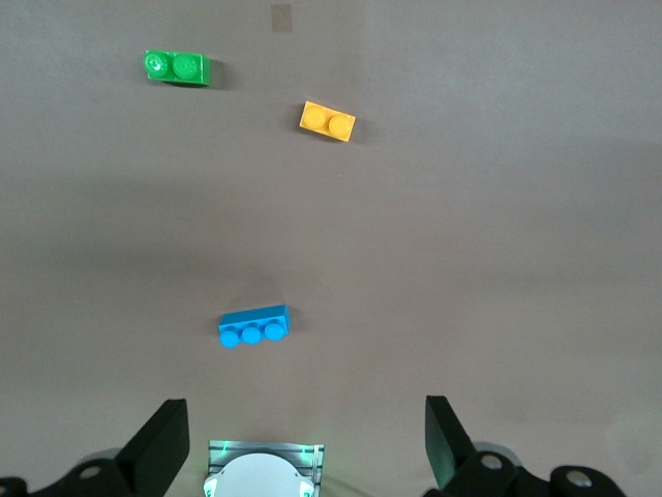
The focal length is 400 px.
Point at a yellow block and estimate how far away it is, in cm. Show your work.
Pixel: (328, 120)
Opposite edges: (302, 113), (352, 130)
Apparent size = sqrt((352 - 302)^2 + (130 - 113)^2) = 53 px
Actual size: about 6.2 cm
Depth = focal length * actual size / apparent size = 400 * 6.2 / 53 = 46.8 cm
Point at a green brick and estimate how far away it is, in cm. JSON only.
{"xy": [176, 68], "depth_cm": 44.5}
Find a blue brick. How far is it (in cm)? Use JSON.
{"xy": [254, 325], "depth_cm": 57.1}
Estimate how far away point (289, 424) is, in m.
0.673
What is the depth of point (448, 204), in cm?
56.3
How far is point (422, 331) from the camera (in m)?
0.627
